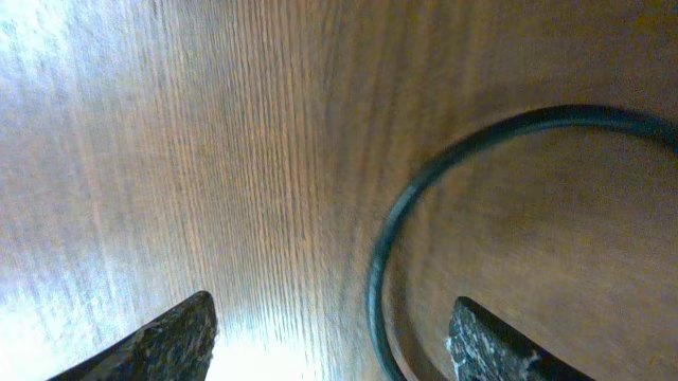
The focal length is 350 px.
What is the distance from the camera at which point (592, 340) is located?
0.373ft

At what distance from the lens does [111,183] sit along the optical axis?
0.457 ft

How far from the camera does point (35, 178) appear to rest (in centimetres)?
14.7

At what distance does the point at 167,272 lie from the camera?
14.3cm

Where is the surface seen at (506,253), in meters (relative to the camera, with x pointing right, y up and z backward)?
(0.055, -0.021, -0.113)

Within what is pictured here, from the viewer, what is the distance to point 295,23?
0.367ft

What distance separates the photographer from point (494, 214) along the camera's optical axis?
4.39 inches

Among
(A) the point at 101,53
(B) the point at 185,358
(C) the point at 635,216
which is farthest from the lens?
(A) the point at 101,53

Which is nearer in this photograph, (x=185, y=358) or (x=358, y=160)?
(x=185, y=358)

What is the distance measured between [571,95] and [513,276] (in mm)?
59

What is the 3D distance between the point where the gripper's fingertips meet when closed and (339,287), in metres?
0.033

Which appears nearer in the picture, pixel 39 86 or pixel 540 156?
pixel 540 156

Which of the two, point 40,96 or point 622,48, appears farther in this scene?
point 40,96

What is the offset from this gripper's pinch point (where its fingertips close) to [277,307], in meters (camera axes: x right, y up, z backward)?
(-0.024, -0.012, -0.040)

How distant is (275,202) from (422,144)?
0.056 m

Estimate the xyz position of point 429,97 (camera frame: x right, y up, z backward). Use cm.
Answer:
(2.8, 2.9, -10.8)

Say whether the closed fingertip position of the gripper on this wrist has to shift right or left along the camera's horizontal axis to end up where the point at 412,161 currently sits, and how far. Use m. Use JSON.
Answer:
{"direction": "right", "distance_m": 0.025}

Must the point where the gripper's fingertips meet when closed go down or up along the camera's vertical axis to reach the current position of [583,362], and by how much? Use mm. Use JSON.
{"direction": "down", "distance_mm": 24}

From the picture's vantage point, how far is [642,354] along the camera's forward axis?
0.111 m

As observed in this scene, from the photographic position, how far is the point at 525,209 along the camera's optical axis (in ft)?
0.358

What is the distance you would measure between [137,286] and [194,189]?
0.177 feet

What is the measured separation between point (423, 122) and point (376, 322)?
7.4 centimetres

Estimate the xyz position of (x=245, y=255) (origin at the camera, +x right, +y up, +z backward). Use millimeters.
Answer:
(-37, -25, -134)

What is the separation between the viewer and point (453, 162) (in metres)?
0.110

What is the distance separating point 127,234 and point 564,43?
6.72 inches

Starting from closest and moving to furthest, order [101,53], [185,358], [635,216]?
[185,358]
[635,216]
[101,53]
